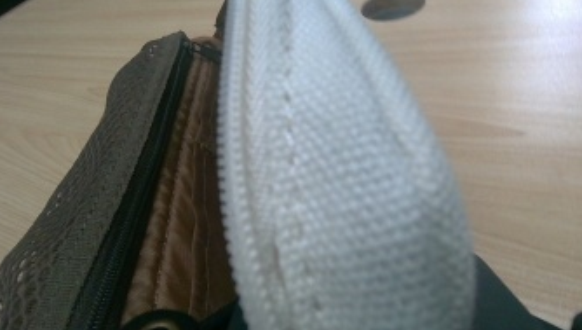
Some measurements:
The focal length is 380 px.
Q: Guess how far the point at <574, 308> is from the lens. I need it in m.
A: About 0.119 metres.
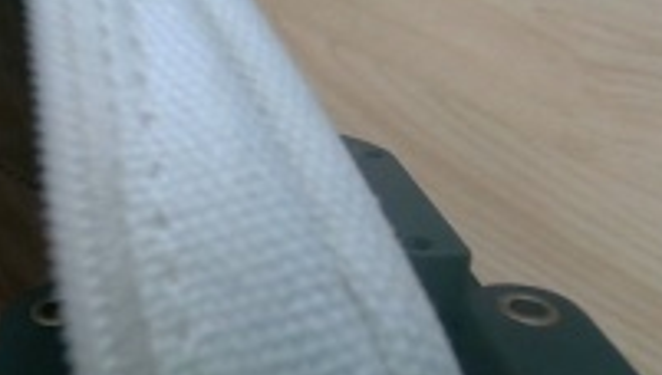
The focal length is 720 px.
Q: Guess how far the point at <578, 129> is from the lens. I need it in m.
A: About 0.197 metres.
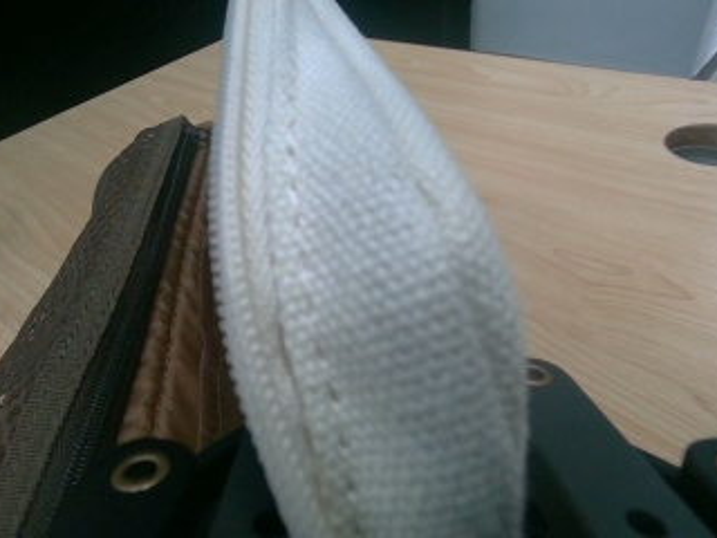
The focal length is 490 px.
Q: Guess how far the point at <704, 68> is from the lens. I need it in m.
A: About 1.554 metres.
